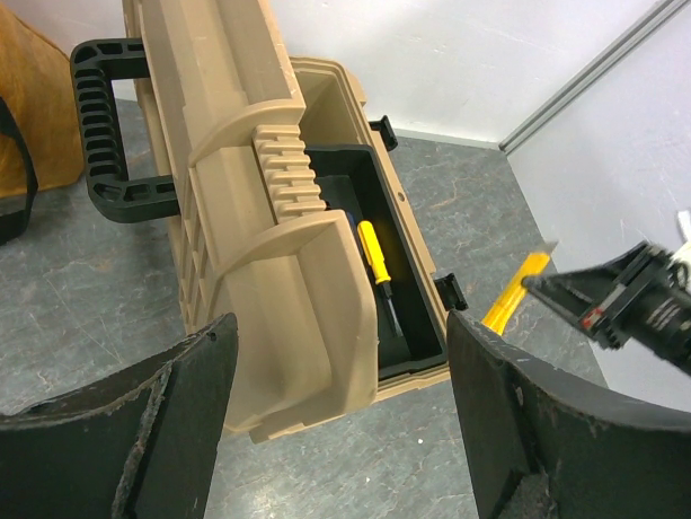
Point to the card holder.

Not in the image

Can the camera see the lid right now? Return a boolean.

True

